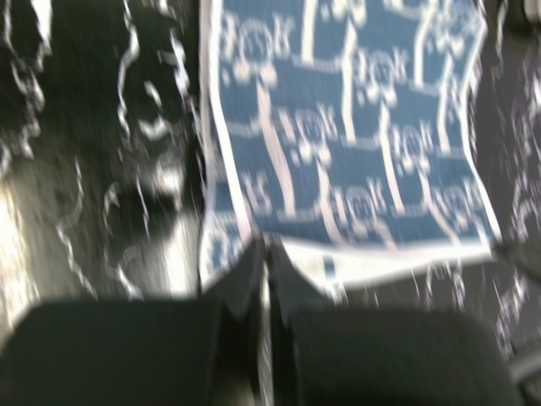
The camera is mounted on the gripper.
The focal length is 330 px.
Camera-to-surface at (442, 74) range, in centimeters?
About 28.9 cm.
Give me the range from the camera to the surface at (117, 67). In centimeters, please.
About 18.5 cm.
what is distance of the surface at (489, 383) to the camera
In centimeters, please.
About 2.9 cm.
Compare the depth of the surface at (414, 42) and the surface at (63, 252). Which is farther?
The surface at (414, 42).
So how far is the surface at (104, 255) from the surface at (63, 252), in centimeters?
About 2.1 cm.
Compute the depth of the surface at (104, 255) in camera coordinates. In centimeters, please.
About 19.6 cm.
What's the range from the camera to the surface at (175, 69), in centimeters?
About 20.0 cm.
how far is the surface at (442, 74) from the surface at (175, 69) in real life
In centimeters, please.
About 23.1 cm.
